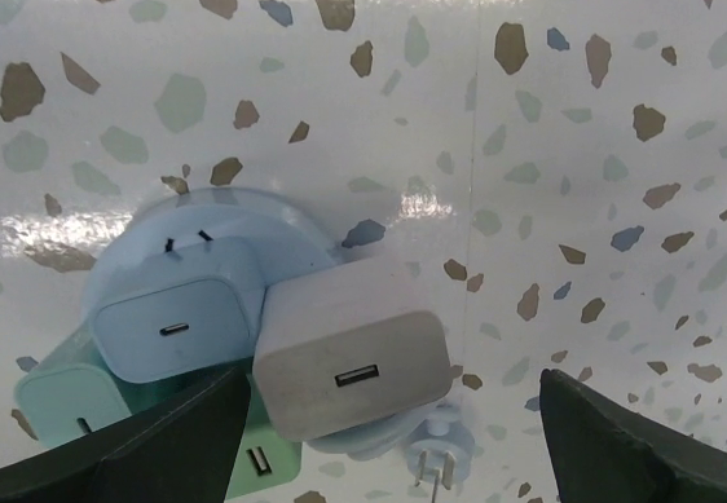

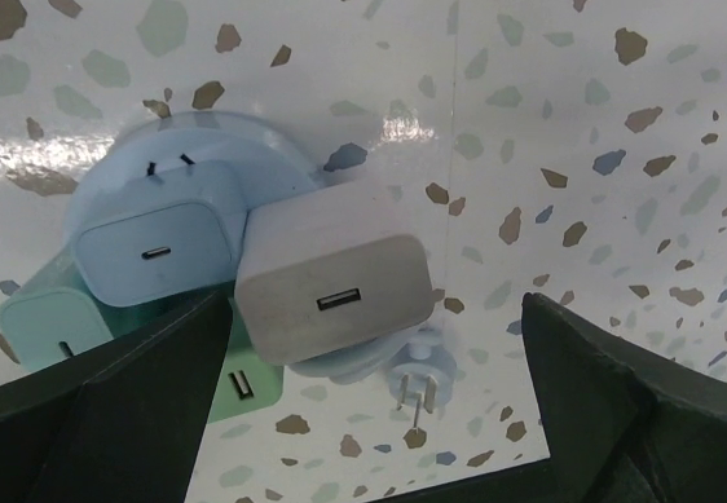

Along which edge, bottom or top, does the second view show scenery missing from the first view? bottom
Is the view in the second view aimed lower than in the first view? yes
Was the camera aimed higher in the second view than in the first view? no
